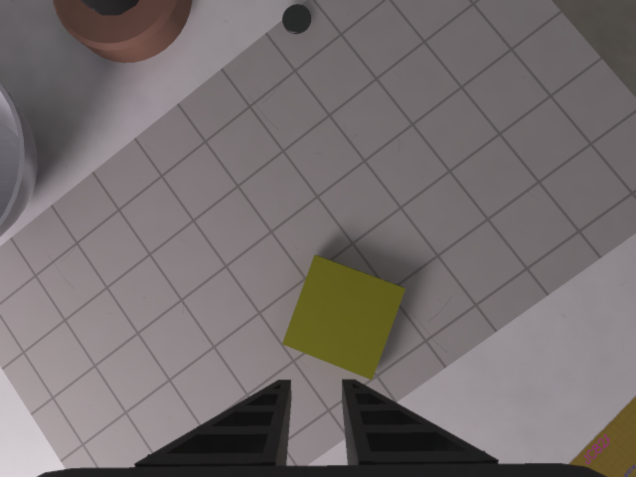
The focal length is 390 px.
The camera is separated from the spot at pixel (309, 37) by 260mm.
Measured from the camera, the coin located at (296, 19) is 259mm away.
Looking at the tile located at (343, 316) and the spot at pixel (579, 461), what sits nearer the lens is the tile located at (343, 316).
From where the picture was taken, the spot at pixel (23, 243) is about 277mm away.
